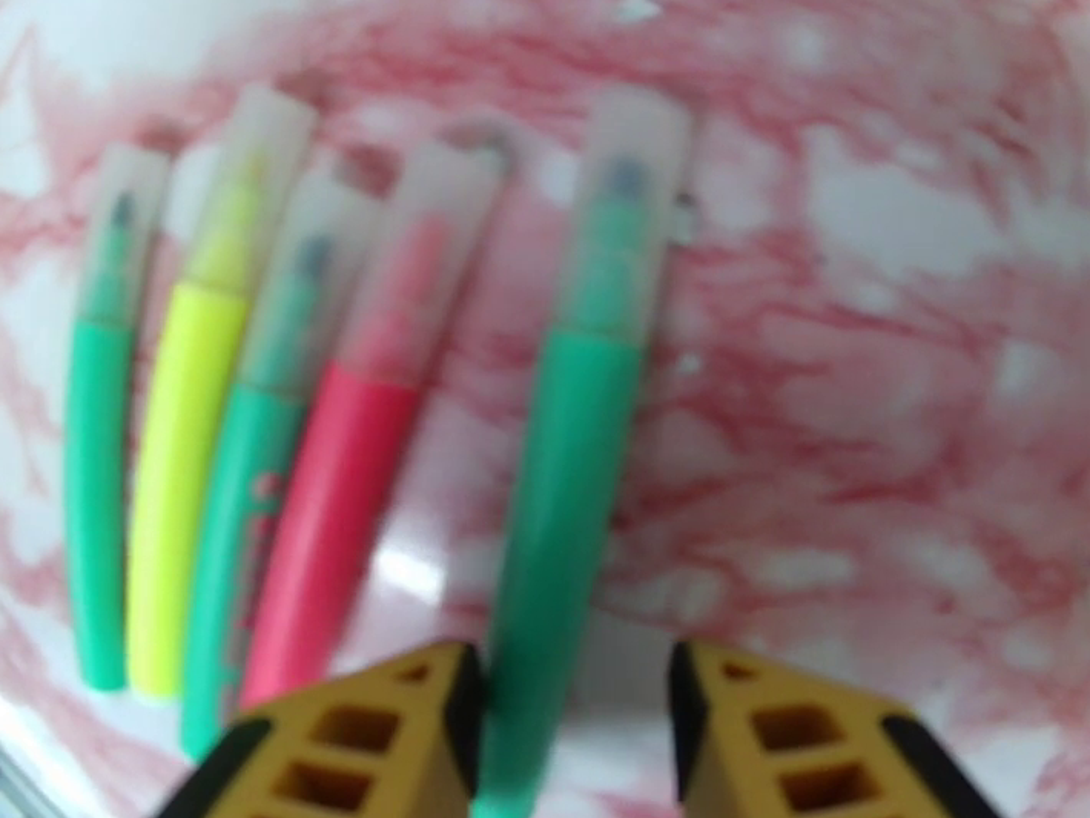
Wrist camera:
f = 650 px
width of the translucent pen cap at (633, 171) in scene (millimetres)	14
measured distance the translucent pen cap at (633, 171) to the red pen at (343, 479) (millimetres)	64
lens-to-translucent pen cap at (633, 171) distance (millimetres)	92
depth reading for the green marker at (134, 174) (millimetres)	102
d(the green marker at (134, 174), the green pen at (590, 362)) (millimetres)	101
